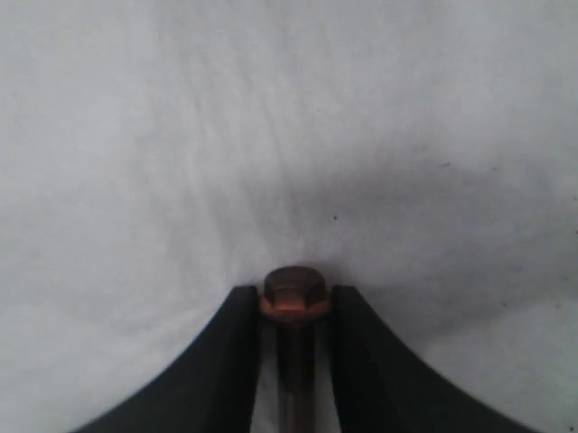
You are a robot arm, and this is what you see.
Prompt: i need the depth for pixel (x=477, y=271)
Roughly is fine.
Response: 12 cm

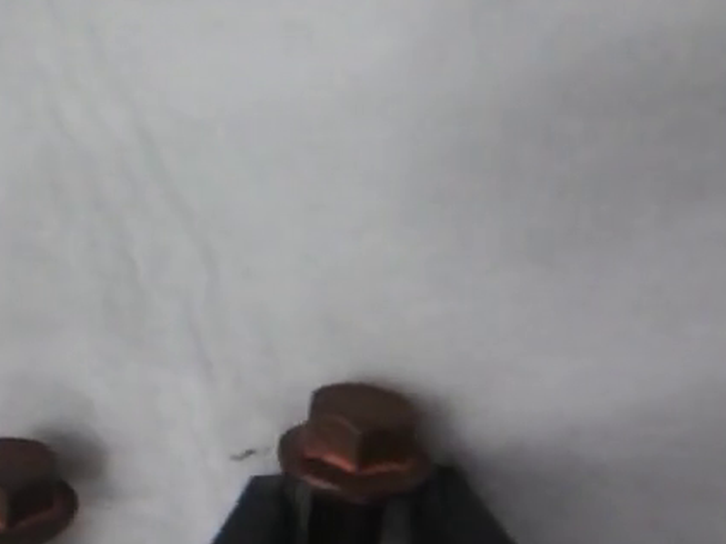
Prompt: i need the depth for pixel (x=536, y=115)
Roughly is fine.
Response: 11 cm

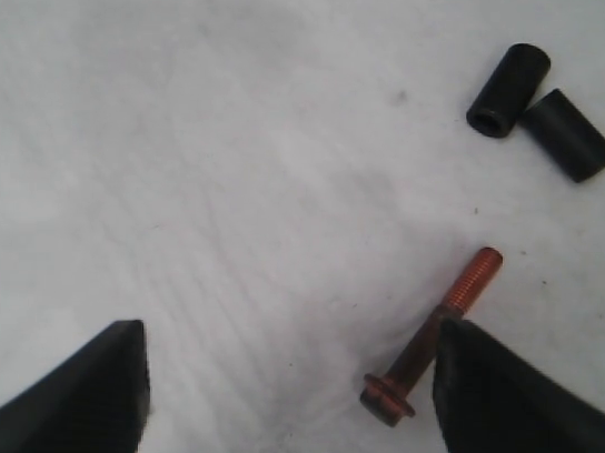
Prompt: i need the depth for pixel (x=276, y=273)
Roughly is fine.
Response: 21 cm

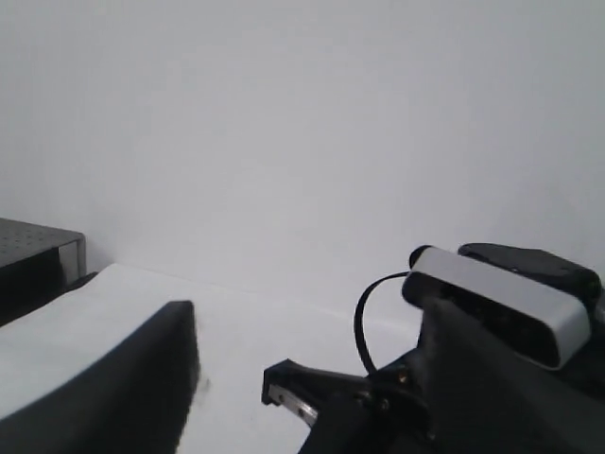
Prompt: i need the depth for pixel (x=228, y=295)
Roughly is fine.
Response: 76 cm

